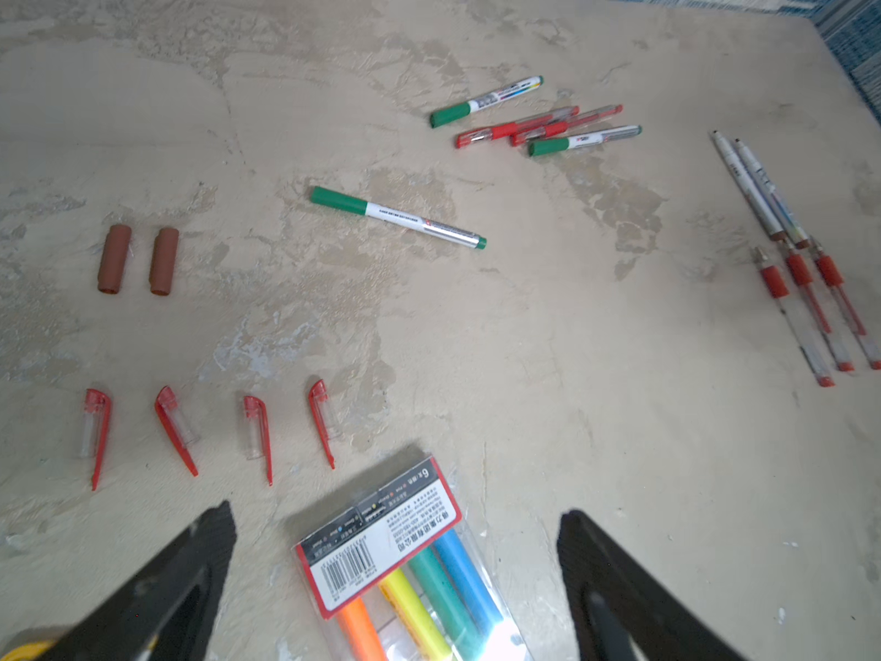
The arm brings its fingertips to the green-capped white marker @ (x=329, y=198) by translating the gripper 46 millimetres left, 38 millimetres up and 230 millimetres forward.
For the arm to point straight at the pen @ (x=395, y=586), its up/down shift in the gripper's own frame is 132 millimetres down.
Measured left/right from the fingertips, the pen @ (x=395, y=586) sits 2 millimetres right.
